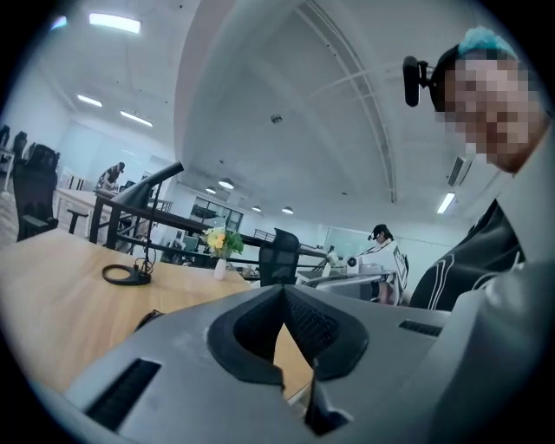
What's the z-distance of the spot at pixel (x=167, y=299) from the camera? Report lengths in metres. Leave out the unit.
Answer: 0.35
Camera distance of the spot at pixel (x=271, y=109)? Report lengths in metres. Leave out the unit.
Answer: 2.06
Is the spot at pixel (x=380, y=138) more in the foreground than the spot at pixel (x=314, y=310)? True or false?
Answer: false
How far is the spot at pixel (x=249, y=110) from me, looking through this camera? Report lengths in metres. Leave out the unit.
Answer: 2.14
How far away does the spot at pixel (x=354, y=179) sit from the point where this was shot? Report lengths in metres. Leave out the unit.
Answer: 3.42
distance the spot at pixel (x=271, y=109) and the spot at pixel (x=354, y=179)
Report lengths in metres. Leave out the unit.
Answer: 2.85
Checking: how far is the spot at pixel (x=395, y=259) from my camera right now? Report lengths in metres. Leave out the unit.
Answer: 0.16
